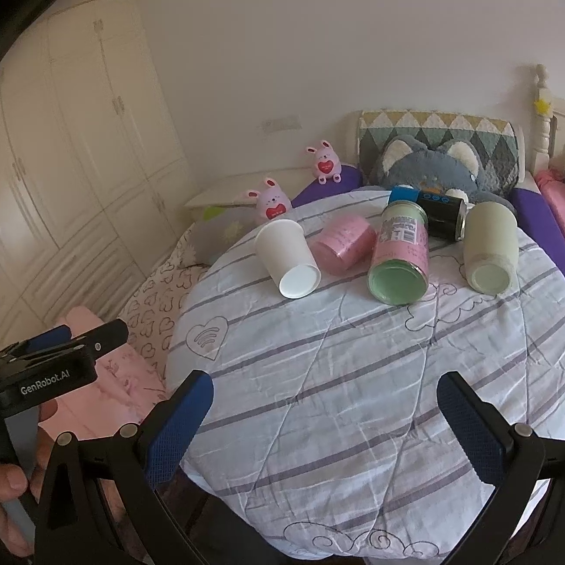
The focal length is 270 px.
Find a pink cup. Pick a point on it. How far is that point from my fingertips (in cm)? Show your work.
Where the fingertips would meet: pixel (325, 372), depth ≈ 12.9 cm
Pink cup: pixel (344, 243), depth ≈ 32.5 cm
Forward = object depth − fingertip depth = 32.5 − 12.9 = 19.6 cm
Right of the fingertips ≈ 2.6 cm
Down from the fingertips ≈ -10.4 cm
Total distance = √(forward² + right² + down²) = √(19.6² + 2.6² + (-10.4)²) = 22.3 cm
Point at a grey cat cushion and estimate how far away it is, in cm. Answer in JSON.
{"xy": [428, 167], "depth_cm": 79.7}
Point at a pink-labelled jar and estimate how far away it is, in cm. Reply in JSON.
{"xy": [401, 259], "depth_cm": 25.7}
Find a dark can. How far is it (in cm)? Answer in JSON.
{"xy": [442, 213], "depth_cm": 33.1}
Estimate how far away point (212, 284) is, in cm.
38.9
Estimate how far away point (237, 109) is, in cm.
126.1
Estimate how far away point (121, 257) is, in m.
1.427
